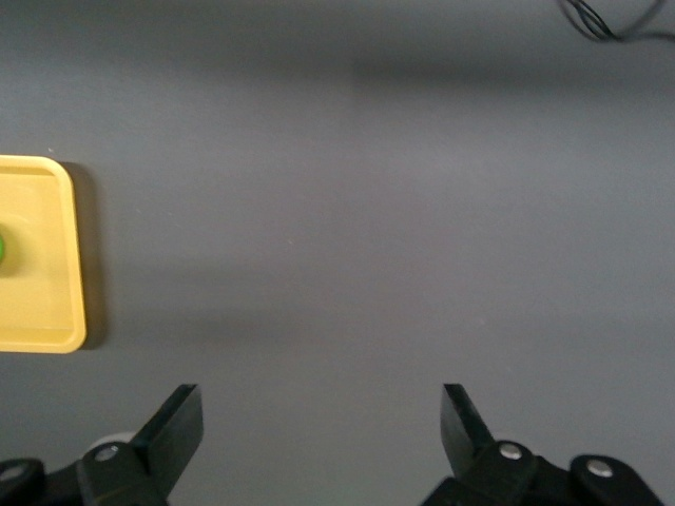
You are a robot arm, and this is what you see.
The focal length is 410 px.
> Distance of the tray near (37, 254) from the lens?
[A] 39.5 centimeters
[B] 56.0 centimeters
[B] 56.0 centimeters
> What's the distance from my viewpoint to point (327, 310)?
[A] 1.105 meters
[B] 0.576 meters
[B] 0.576 meters
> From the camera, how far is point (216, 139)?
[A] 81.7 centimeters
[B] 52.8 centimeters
[B] 52.8 centimeters
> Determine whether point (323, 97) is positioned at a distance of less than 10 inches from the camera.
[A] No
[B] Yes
[A] No
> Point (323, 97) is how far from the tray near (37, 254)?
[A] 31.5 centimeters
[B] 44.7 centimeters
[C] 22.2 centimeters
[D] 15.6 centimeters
[B] 44.7 centimeters
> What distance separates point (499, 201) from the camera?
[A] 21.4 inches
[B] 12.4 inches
[A] 21.4 inches
